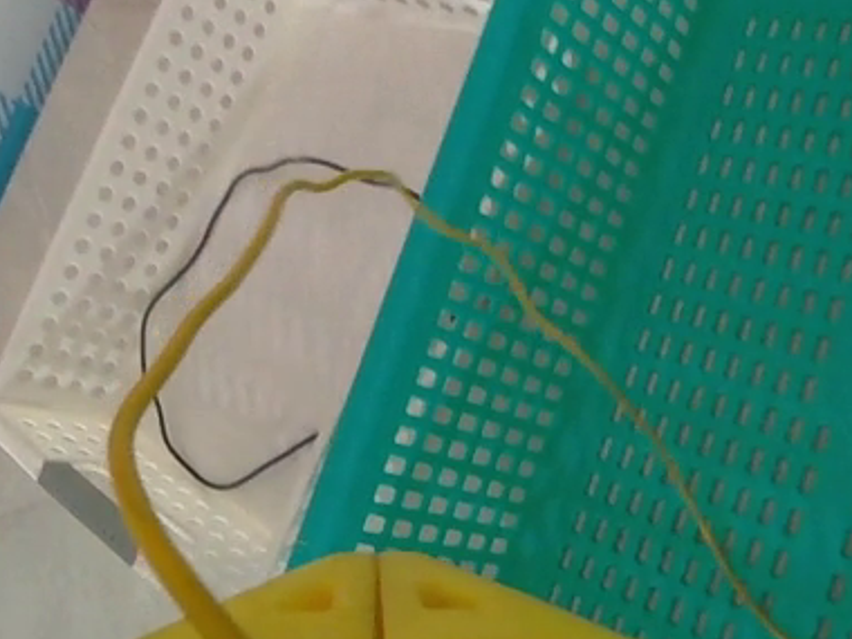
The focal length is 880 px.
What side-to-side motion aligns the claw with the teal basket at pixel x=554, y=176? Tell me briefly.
I'd say 6.9 cm right.
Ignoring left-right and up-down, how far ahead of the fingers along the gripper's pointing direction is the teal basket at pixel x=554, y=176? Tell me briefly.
About 24.3 cm along the axis.
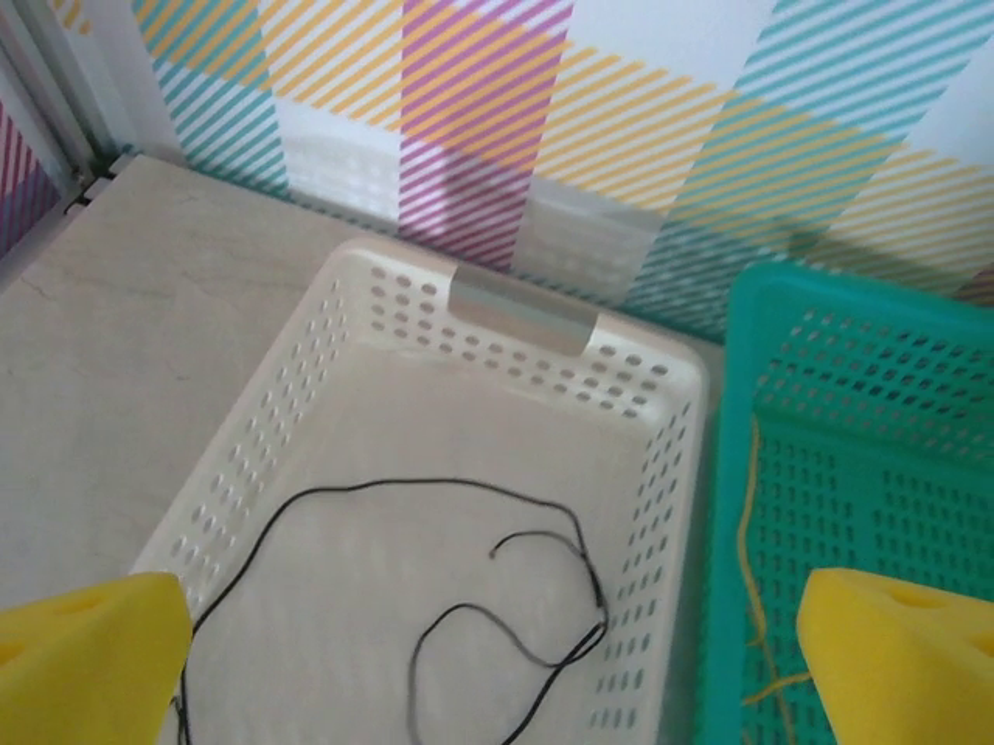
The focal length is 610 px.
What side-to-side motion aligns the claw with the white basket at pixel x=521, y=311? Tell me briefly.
I'd say 1.7 cm right.
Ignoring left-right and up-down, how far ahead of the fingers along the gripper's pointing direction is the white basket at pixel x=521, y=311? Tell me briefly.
About 23.9 cm along the axis.
